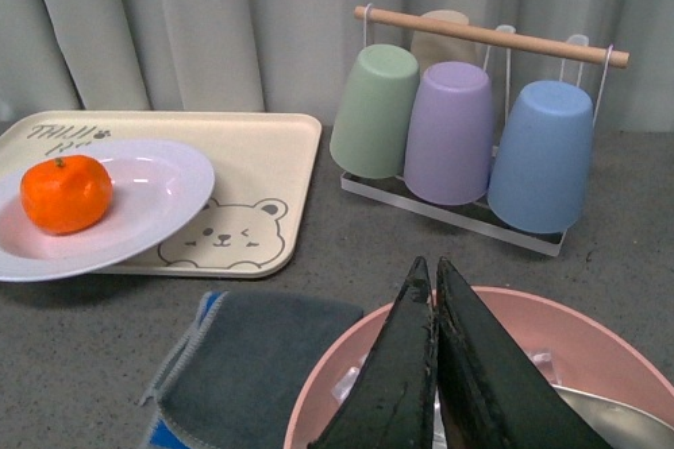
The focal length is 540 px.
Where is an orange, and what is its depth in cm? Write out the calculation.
Pixel: (65, 192)
Opposite edges: (58, 158), (76, 230)
Apparent size = sqrt((76 - 58)**2 + (230 - 158)**2) = 74 px
True size ~ 6.8 cm
Depth = focal length * true size / apparent size = 540 * 6.8 / 74 = 49.6 cm
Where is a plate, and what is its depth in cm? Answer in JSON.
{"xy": [161, 177], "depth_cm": 57.1}
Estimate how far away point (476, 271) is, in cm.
47.6
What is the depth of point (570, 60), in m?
0.494
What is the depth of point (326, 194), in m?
0.570
